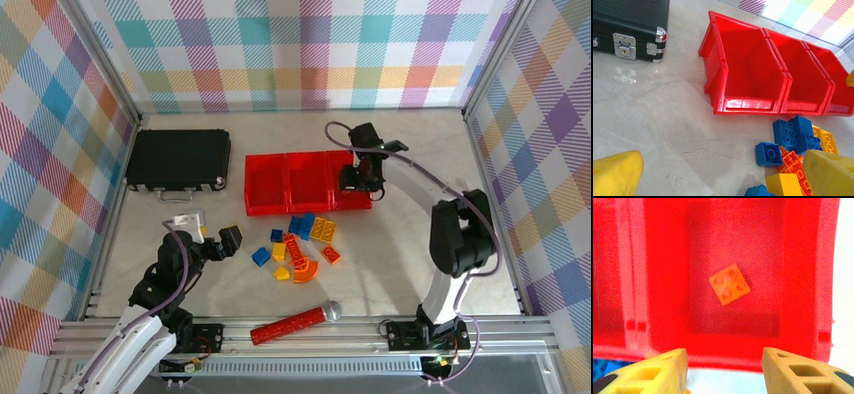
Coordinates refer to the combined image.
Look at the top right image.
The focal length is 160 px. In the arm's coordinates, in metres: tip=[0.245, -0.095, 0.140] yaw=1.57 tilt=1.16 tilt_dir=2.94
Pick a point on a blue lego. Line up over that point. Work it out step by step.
Blue lego: pixel (769, 153)
Going straight down, the gripper lands at: (677, 190)
Error right in the picture ≈ 0.131 m
Error up in the picture ≈ 0.054 m
Picture right, in the arm's axes = (cos(yaw), sin(yaw)) = (cos(1.57), sin(1.57)) = (0.001, 1.000)
Picture up, in the arm's axes = (-sin(yaw), cos(yaw)) = (-1.000, 0.001)
Move = error right · picture right + error up · picture up = 0.131 · (0.001, 1.000) + 0.054 · (-1.000, 0.001) = (-0.054, 0.131) m
Goal = tip + move = (0.245, -0.095) + (-0.054, 0.131) = (0.191, 0.036) m
Distance to move = √((-0.054)² + 0.131²) = 0.142 m
Lined up before moving (within 0.02 m)? 0.142 ≥ 0.02, so no
